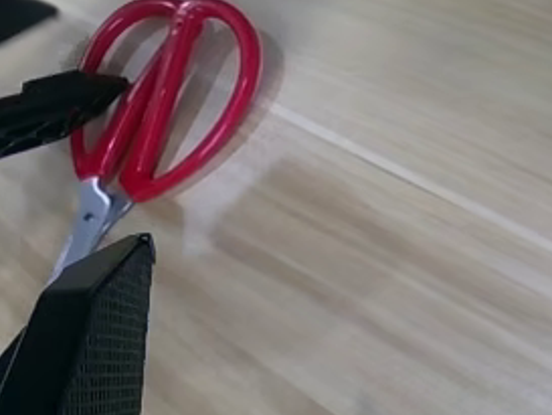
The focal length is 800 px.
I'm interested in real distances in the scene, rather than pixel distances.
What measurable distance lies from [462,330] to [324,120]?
98 millimetres

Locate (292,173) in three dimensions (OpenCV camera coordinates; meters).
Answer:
(0.007, -0.013, 0.304)

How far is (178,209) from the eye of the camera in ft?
1.040

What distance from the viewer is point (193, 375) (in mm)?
288

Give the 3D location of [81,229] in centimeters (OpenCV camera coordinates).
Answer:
(-7.7, 0.9, 32.3)

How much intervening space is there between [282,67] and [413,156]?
0.072 m

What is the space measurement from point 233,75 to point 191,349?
0.375ft

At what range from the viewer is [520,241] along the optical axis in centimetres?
26.1

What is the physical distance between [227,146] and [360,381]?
4.33 inches

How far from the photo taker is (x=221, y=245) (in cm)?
30.4

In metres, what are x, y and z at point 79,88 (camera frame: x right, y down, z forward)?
(-0.078, -0.048, 0.325)

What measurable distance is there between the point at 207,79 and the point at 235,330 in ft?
0.362

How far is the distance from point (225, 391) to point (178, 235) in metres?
0.065

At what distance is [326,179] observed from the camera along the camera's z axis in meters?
0.297

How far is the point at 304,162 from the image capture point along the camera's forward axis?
0.997 ft

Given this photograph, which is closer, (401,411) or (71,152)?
(401,411)

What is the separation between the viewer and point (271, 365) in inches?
10.95

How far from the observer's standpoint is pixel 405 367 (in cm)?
26.1

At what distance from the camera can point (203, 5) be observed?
0.328 meters
